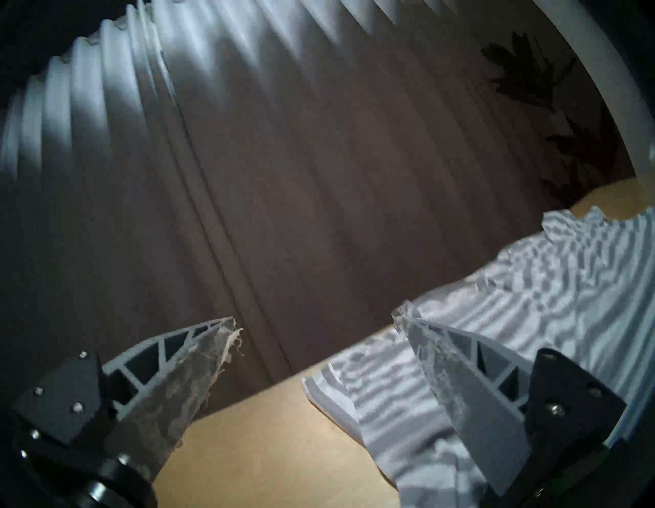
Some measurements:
(1) Does pixel (387,173) lie farther from the camera than pixel (531,240)? Write 1 for yes and 0 for no.
Solution: 1
(2) How far back from the lens is pixel (479,266) in m?
Solution: 1.118 metres
(3) depth check: pixel (363,285) vs pixel (428,19), which is farther
Solution: pixel (428,19)
(4) Along the viewing direction, how far away is pixel (225,62) in m?
Solution: 1.085 metres
(5) quick q: pixel (369,128) under 2 metres from the cam? Write 1 for yes and 0 for no.
Solution: 1
